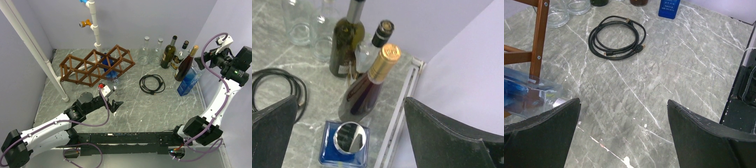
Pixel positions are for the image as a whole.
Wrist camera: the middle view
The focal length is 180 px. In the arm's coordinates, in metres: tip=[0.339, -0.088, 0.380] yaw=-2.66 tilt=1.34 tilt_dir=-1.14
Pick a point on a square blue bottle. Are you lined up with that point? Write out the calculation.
Square blue bottle: at (343, 146)
Going straight down, the gripper lands at: (326, 148)
Gap right in the picture ≈ 0.008 m
Gap up in the picture ≈ -0.026 m
Picture right, in the arm's axes = (cos(yaw), sin(yaw)) = (cos(-2.66), sin(-2.66)) = (-0.886, -0.463)
Picture up, in the arm's axes = (-sin(yaw), cos(yaw)) = (0.463, -0.886)
Move = gap right × picture right + gap up × picture up = 0.008 × (-0.886, -0.463) + (-0.026) × (0.463, -0.886) = (-0.019, 0.019) m
Goal = tip + move = (0.339, -0.088) + (-0.019, 0.019) = (0.320, -0.069) m
Distance to move = √((-0.019)² + 0.019²) = 0.027 m
Lined up (within 0.02 m)? 0.027 ≥ 0.02, so no
